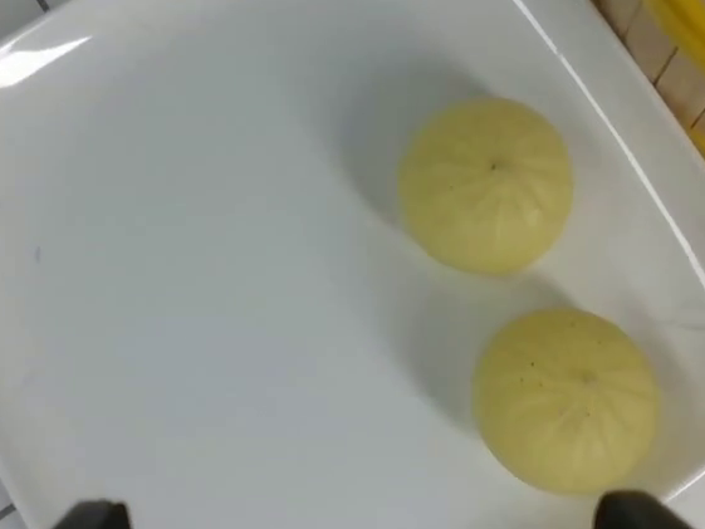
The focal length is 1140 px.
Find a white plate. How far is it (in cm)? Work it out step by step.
Location: (205, 337)
Edge pixels: (0, 471), (649, 87)
Size in the image = √((649 − 0)² + (471 − 87)²) = 754 px
Actual size ≈ 24.4 cm
Depth = focal length × actual size / size in the image = 1140 × 24.4 / 754 = 36.9 cm
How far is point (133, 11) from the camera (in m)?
0.404
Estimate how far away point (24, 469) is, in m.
0.373
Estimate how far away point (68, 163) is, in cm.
40.1
